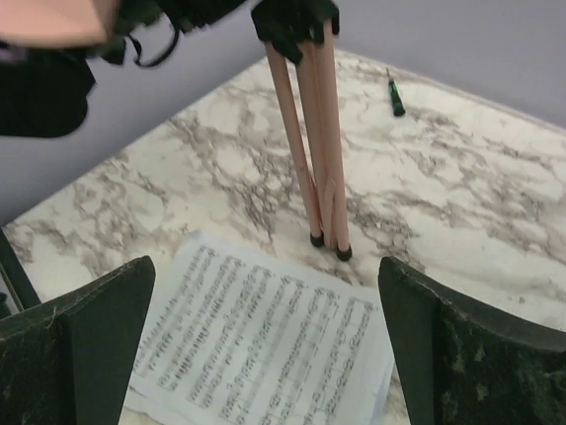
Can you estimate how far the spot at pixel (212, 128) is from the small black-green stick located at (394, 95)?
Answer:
330 millimetres
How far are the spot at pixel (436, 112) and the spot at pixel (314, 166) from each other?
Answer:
373 millimetres
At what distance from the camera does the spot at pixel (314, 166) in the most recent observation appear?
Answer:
379 millimetres
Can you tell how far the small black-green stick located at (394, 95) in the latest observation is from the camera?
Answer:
679 millimetres
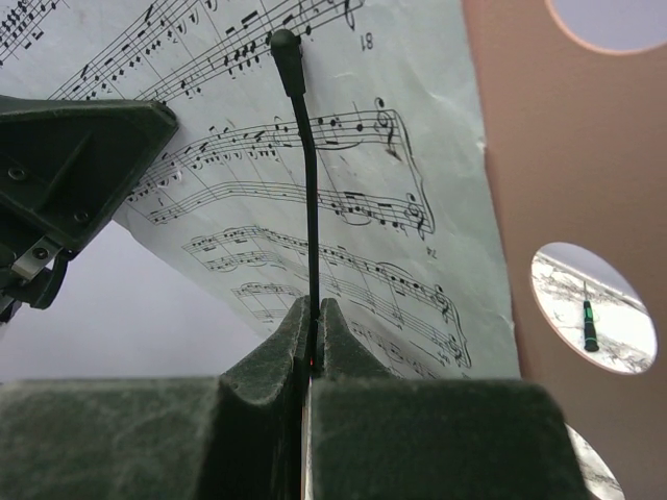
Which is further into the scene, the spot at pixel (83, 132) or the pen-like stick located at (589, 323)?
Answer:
The pen-like stick located at (589, 323)
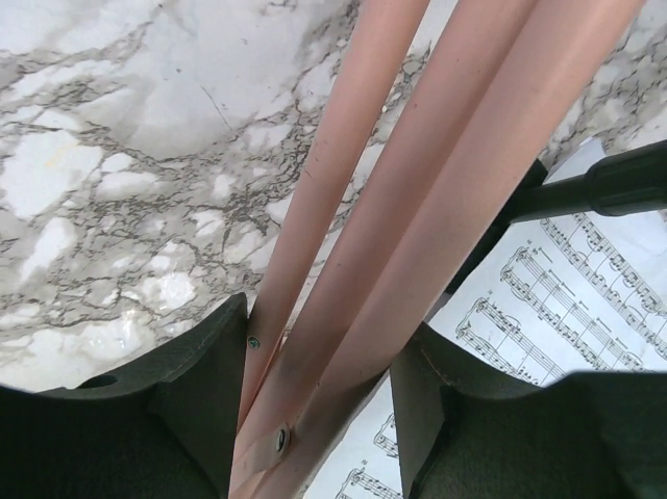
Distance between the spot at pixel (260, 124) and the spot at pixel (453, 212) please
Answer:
194 millimetres
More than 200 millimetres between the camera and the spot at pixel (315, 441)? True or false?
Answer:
False
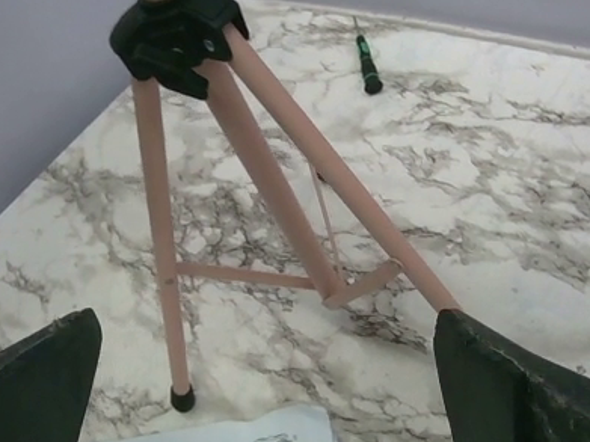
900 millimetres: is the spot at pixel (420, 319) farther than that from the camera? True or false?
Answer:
False
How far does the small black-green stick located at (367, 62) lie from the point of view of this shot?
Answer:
653 millimetres
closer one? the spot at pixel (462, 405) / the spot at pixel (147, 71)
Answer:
The spot at pixel (462, 405)
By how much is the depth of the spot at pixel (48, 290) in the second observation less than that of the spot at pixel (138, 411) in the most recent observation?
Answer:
261 millimetres
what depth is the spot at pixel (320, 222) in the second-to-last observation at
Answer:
128 millimetres
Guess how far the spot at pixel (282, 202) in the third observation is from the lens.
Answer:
254 millimetres
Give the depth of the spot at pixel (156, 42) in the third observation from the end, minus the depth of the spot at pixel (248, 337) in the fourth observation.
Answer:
-368 millimetres
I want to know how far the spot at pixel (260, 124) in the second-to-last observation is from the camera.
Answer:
252 millimetres
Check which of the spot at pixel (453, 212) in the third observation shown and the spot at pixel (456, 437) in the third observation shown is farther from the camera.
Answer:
The spot at pixel (453, 212) in the third observation shown
